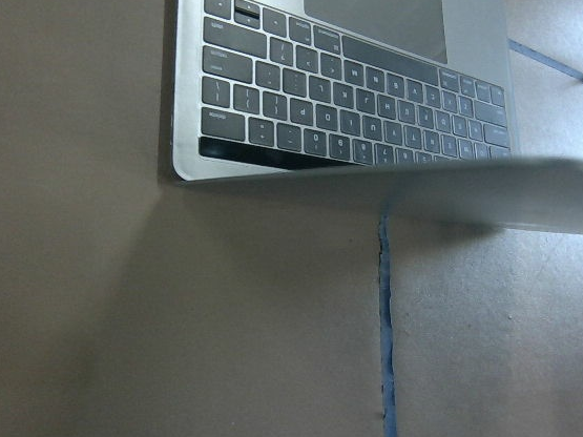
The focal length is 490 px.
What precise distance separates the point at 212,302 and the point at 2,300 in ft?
0.319

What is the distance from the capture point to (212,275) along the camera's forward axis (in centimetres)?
26.5

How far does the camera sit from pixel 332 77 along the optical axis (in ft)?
1.064

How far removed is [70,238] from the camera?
0.232 m

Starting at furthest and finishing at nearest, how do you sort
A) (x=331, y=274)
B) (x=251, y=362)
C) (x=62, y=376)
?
1. (x=331, y=274)
2. (x=251, y=362)
3. (x=62, y=376)

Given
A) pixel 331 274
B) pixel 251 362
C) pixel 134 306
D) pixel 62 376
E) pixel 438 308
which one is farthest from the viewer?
pixel 438 308

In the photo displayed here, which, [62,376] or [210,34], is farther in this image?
[210,34]

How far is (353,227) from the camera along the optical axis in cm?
32.2

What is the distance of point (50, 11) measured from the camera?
0.246 metres

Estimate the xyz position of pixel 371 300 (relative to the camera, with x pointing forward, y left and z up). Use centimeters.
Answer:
(31.8, -5.2, -5.4)

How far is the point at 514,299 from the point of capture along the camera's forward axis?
1.295 feet

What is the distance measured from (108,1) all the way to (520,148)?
35.5 cm

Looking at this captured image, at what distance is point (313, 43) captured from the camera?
32.2cm

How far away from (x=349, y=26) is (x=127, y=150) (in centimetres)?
18.2

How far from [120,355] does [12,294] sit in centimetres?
5.5

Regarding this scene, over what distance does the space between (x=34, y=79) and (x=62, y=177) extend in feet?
0.161

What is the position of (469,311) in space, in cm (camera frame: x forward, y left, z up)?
(36.4, -13.3, -7.0)

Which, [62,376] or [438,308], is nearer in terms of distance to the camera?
[62,376]

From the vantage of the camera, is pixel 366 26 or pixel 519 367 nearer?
pixel 366 26

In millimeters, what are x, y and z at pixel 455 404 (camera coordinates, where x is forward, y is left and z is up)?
(340, -115, -131)

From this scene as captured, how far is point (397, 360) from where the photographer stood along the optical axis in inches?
12.60

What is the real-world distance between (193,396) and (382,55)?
0.857ft

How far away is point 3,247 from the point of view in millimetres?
217
